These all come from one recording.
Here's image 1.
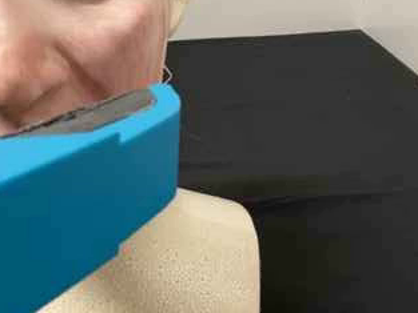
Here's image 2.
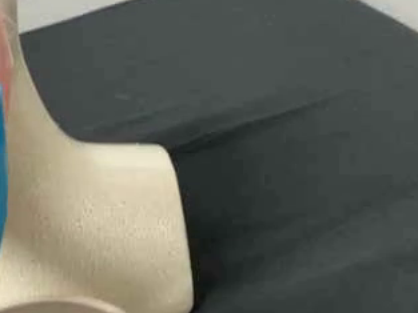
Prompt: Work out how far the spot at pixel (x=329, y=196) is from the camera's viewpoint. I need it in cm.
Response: roughly 41.0 cm

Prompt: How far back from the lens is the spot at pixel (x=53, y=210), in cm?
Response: roughly 33.5 cm

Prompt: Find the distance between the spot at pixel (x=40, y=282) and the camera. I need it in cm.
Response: roughly 32.7 cm

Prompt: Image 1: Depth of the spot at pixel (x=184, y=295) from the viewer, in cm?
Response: roughly 33.3 cm

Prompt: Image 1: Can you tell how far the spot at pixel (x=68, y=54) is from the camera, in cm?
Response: roughly 20.7 cm

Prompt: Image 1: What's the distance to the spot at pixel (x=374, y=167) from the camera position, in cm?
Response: roughly 56.0 cm

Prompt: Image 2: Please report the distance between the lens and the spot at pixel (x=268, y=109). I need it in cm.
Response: roughly 53.5 cm

